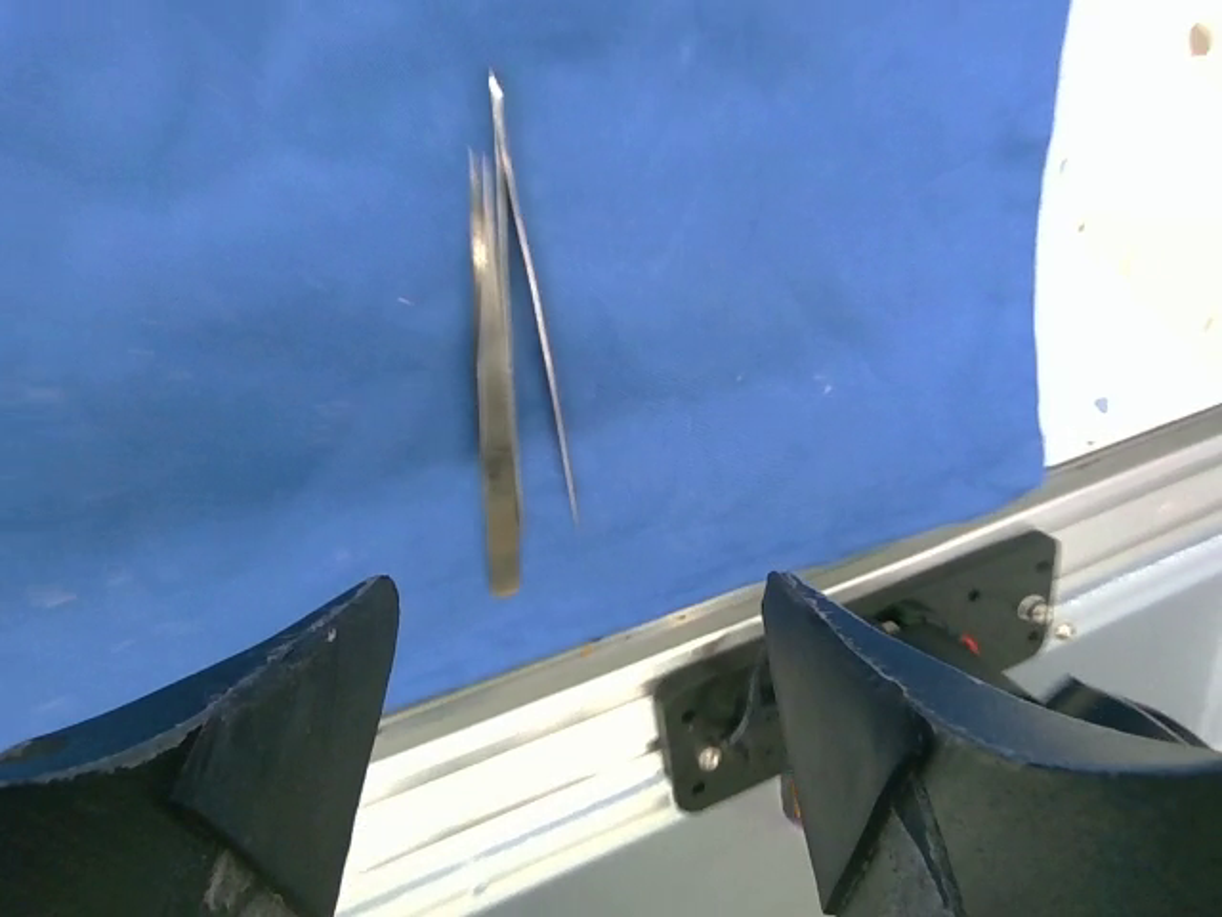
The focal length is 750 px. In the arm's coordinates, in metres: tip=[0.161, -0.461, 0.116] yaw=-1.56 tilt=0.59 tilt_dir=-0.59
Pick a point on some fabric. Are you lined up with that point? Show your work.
Fabric: pixel (783, 191)
Where the gripper would land: (487, 445)
Error right in the picture: about 0.096 m
Error up in the picture: about 0.073 m
Picture right, in the arm's axes = (cos(yaw), sin(yaw)) = (cos(-1.56), sin(-1.56)) = (0.011, -1.000)
Picture up, in the arm's axes = (-sin(yaw), cos(yaw)) = (1.000, 0.011)
Move = error right * picture right + error up * picture up = 0.096 * (0.011, -1.000) + 0.073 * (1.000, 0.011) = (0.074, -0.095) m
Target = tip + move = (0.161, -0.461) + (0.074, -0.095) = (0.235, -0.556) m
Length of the move = sqrt(0.074^2 + (-0.095)^2) = 0.120 m
Lined up (within 0.02 m)? 0.120 >= 0.02, so no
